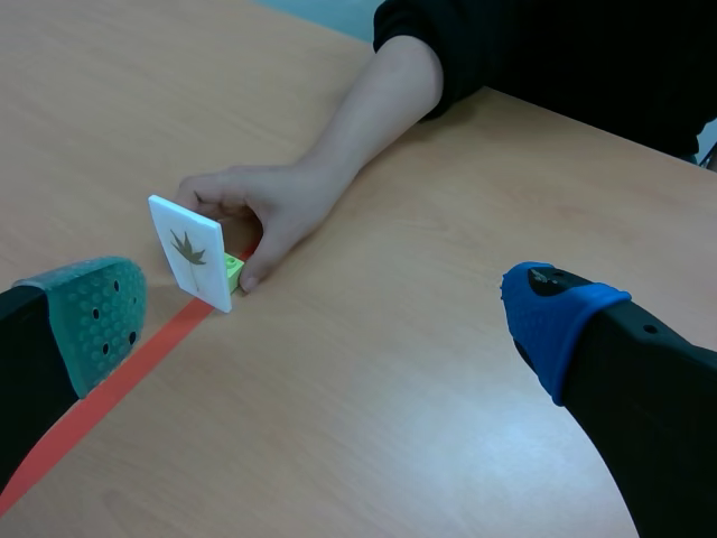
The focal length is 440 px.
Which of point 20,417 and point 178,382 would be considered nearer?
point 20,417

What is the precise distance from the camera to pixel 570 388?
0.09 meters

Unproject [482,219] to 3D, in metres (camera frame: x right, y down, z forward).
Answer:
(0.121, -0.049, 0.453)

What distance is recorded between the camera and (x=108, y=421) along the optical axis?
29.7 cm

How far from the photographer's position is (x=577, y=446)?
319 mm

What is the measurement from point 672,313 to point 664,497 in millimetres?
413

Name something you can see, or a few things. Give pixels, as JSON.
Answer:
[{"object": "green block", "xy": [232, 268]}]

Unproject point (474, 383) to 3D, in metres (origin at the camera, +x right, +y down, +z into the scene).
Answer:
(0.085, 0.091, 0.342)

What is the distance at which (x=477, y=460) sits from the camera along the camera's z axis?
0.31m

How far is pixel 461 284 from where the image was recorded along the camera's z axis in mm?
399

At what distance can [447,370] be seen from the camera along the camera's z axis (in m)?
0.35

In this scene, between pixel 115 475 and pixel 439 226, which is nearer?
pixel 115 475

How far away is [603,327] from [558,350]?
0.046ft

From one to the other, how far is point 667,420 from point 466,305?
323 mm

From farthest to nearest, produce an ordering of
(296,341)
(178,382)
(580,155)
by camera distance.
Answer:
(580,155) > (296,341) > (178,382)

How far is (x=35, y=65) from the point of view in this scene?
0.54m

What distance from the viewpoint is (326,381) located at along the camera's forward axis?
0.33 meters

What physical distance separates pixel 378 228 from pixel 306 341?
0.14 metres
